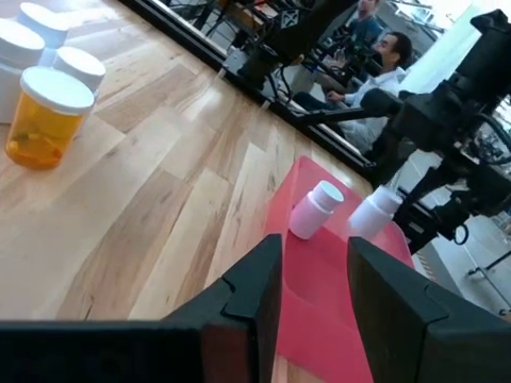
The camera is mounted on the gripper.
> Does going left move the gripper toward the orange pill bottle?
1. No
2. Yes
2
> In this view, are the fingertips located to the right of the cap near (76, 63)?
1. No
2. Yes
2
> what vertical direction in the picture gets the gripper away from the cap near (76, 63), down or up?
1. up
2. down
2
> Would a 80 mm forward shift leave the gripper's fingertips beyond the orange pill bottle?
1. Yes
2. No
2
